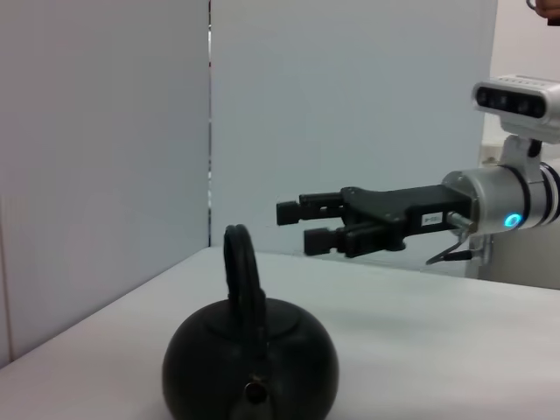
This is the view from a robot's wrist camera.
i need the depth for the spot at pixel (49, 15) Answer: 51.0 centimeters
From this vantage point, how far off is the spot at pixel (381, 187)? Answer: 78.3 centimeters
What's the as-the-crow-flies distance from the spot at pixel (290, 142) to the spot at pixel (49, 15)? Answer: 39.4 centimeters
